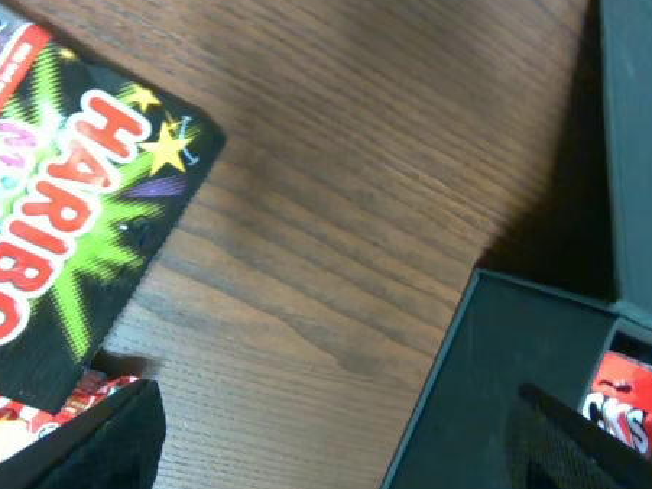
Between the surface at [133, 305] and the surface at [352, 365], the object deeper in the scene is the surface at [352, 365].
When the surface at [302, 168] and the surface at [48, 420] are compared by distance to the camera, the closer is the surface at [48, 420].
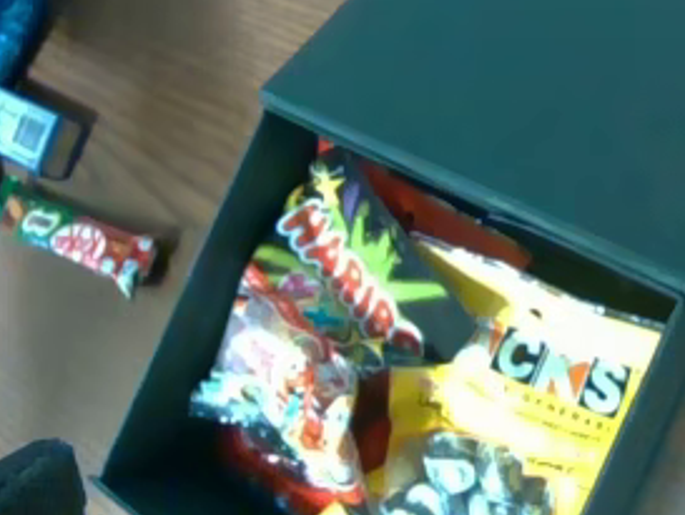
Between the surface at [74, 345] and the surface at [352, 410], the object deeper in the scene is the surface at [74, 345].
